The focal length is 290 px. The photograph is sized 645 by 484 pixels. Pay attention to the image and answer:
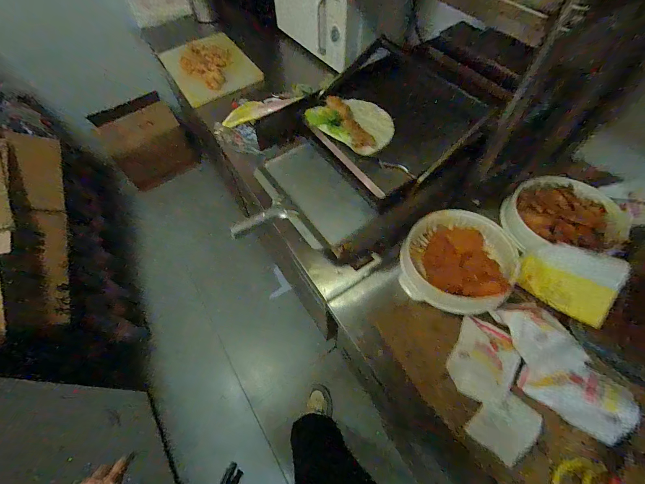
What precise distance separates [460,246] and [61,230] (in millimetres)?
1244

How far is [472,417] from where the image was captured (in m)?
0.49

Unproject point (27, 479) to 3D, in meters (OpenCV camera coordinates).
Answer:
(-0.587, 0.473, 0.581)

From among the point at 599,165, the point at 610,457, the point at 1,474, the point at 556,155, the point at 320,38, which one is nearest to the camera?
the point at 610,457

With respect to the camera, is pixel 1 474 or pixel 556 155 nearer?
pixel 1 474

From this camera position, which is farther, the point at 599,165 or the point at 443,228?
the point at 599,165

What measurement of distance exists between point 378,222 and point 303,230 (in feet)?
0.59

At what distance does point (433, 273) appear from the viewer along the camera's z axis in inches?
24.00

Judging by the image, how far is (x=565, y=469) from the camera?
1.489ft

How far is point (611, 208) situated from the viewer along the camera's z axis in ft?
2.00

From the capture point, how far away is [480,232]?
2.054 feet

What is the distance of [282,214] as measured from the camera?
63.4 centimetres

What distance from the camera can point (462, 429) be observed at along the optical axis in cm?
49.1

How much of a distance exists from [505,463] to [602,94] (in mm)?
859

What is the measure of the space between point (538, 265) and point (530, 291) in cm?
5.1

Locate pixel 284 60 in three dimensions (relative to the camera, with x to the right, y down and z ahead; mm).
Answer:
(-162, -776, 1245)

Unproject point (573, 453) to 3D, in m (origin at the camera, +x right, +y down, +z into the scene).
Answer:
(0.395, 0.332, 0.459)

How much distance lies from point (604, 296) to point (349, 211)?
50.0 cm

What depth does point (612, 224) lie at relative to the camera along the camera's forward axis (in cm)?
60.1

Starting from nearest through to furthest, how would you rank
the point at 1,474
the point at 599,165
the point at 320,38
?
1. the point at 1,474
2. the point at 599,165
3. the point at 320,38

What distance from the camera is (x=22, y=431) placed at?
0.59 m

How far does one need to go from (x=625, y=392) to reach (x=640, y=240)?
44.7 centimetres

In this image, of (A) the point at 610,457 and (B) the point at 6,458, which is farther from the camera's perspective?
(B) the point at 6,458
